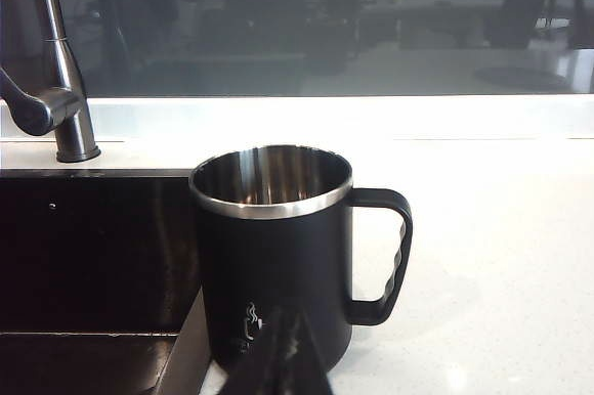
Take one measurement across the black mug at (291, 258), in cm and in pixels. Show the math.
Real size ~ 10.6 cm
Opposite edges: (201, 269), (410, 244)
Size in pixels = sqrt((410 - 201)**2 + (269 - 244)**2) = 210 px
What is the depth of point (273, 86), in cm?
62.1
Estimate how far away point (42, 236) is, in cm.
44.0
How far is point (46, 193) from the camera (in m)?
0.483
